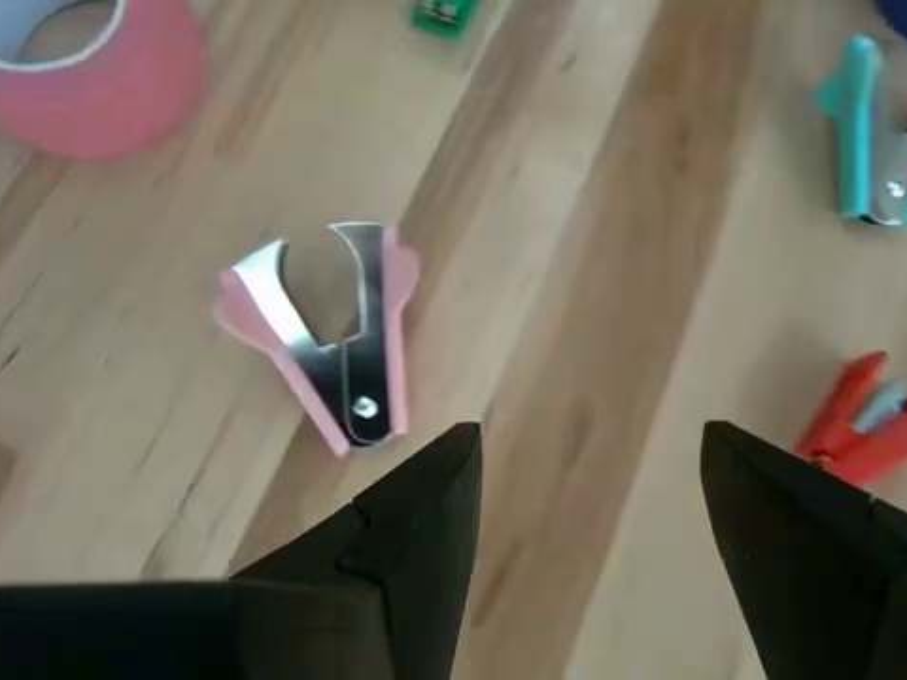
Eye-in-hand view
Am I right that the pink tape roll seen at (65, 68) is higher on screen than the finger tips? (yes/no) Yes.
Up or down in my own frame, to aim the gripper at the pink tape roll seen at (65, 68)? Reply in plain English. In the gripper frame, the vertical direction toward the pink tape roll seen at (65, 68) is up.
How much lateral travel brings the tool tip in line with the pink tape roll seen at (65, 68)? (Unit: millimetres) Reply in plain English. In the left-right direction, the pink tape roll seen at (65, 68) is displaced from the claw by 126 mm left.
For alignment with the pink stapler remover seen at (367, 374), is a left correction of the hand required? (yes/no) Yes.
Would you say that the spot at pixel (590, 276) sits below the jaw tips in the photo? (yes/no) No.
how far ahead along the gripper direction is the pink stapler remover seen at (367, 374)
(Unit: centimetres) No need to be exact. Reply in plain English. The forward distance from the fingertips along the gripper's pointing direction to the pink stapler remover seen at (367, 374) is 5 cm.
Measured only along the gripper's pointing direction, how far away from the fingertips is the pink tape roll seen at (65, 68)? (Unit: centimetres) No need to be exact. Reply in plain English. Along where the gripper points, the separation between its tips and the pink tape roll seen at (65, 68) is 6 cm.
